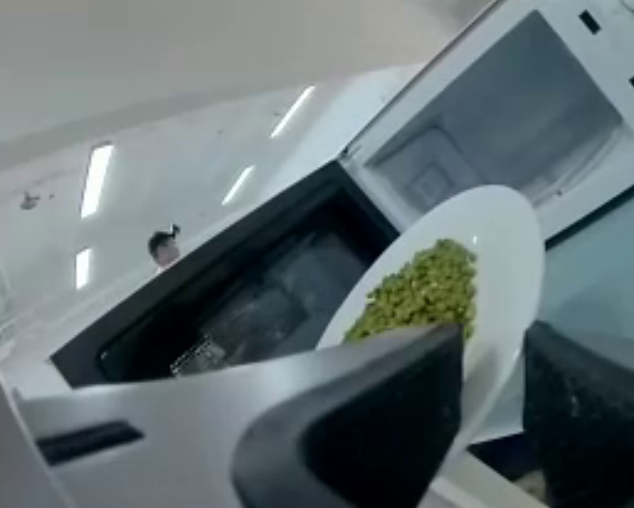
Compare the depth of the spot at pixel (504, 225) and the spot at pixel (255, 309); which is closer to the camera? The spot at pixel (504, 225), it seems.
Compare the depth of the spot at pixel (467, 314) and the spot at pixel (583, 319); which is closer to the camera? The spot at pixel (467, 314), it seems.
Compare the depth of the spot at pixel (351, 329) and the spot at pixel (588, 107); which is closer to the camera? The spot at pixel (351, 329), it seems.
